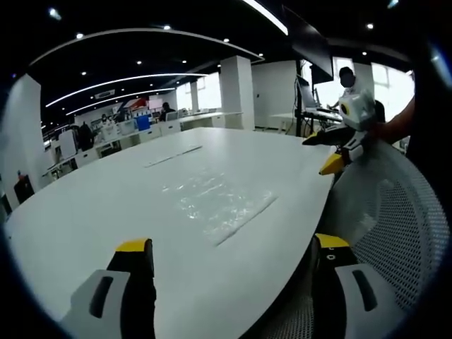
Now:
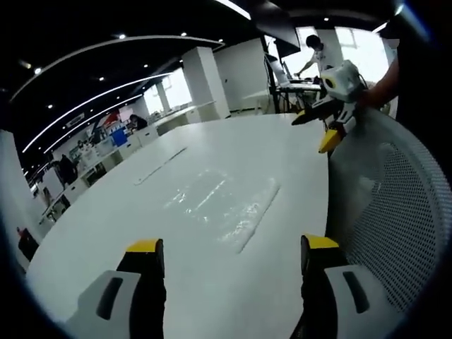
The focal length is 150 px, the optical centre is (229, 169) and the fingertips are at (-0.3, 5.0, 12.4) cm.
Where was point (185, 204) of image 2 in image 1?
[182, 194]
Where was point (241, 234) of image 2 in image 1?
[223, 231]
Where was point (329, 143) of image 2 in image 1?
[331, 165]
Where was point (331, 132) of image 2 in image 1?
[335, 156]
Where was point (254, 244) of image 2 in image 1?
[233, 242]
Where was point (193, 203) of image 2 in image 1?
[190, 194]
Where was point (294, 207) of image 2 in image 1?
[283, 219]
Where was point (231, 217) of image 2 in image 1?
[220, 215]
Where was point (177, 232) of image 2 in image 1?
[166, 218]
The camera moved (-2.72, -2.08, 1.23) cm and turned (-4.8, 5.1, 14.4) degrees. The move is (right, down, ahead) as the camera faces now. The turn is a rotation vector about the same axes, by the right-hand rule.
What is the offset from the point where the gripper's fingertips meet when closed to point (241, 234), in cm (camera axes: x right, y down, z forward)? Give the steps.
In image 1: (223, 231)
Lens distortion: too large to triangulate
Depth by eye ≈ 23.3 cm
Right of the camera ≈ 2.0 cm
Down from the camera ≈ 10.7 cm
From the fingertips = (right, down, depth) − fingertips = (2.0, 10.7, 23.3) − (-0.3, 5.0, 12.4) = (2.3, 5.7, 10.9) cm
Between the fingers? no
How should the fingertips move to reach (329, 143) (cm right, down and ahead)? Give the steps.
In image 1: (331, 165)
Lens distortion: too large to triangulate
Depth by eye ≈ 22.0 cm
Right of the camera ≈ 17.7 cm
Down from the camera ≈ -4.8 cm
From the fingertips = (right, down, depth) − fingertips = (17.7, -4.8, 22.0) − (-0.3, 5.0, 12.4) = (18.0, -9.8, 9.6) cm
Between the fingers? no
